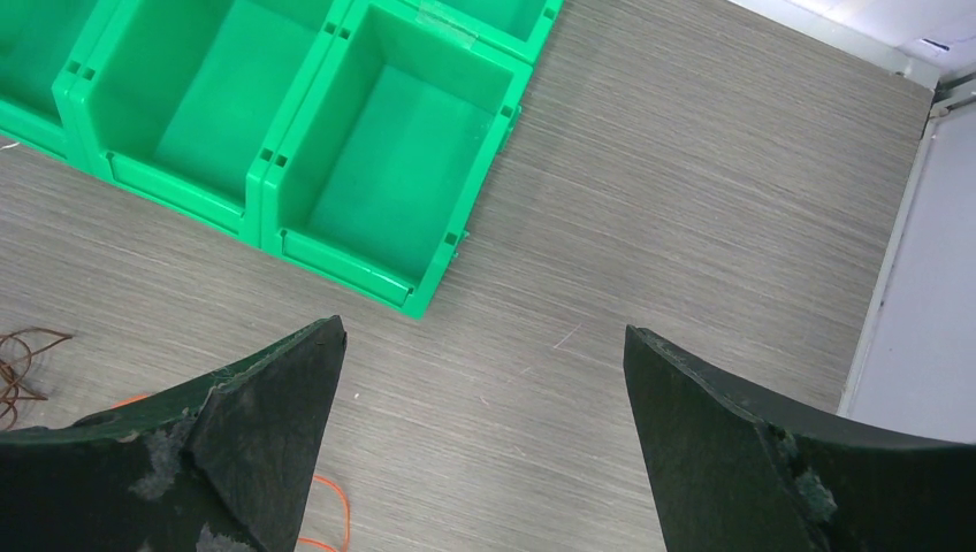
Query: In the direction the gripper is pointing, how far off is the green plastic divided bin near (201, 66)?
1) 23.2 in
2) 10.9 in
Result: 2)
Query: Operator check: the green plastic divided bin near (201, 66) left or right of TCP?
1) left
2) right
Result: 1)
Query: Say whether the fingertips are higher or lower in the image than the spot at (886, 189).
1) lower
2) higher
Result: 1)
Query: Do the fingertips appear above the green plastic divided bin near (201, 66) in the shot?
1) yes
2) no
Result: 2)
